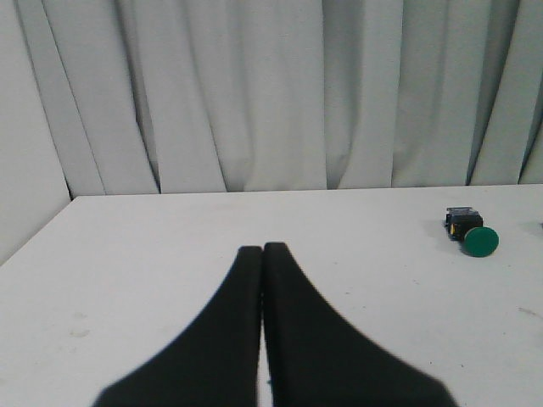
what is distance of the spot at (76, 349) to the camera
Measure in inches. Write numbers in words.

Sixteen inches

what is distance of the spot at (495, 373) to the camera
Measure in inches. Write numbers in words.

Fourteen inches

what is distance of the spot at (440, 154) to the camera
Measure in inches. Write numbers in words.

Twenty-six inches

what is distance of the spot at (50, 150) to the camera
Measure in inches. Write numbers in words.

Twenty-six inches

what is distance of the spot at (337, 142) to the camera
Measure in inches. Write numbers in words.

Twenty-six inches

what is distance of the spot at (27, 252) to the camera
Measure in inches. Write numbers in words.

Twenty-three inches

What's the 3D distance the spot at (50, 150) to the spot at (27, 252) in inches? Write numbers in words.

Seven inches

